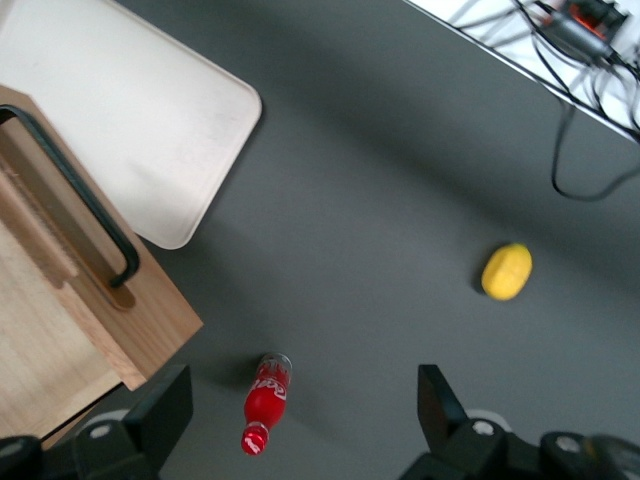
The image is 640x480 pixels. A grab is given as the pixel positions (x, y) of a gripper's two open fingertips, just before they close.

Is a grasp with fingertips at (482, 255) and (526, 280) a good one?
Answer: Yes

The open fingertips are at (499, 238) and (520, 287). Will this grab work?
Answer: Yes

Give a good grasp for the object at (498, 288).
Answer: [[477, 258], [527, 284]]

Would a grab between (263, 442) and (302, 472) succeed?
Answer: No

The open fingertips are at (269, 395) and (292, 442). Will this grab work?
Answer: No

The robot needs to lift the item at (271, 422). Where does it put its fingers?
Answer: [[229, 435], [284, 419]]

